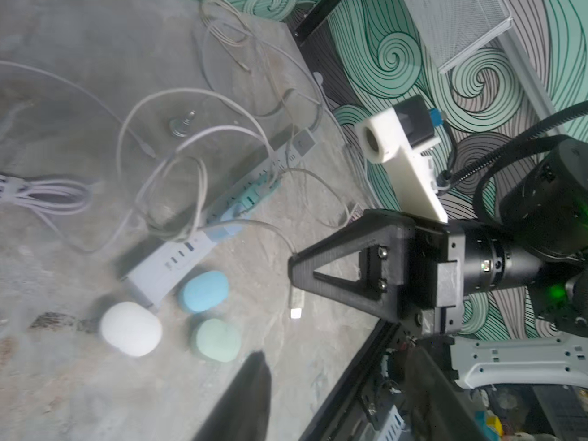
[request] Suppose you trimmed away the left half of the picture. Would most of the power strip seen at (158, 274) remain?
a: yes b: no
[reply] b
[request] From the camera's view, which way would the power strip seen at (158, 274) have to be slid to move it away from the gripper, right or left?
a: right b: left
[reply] b
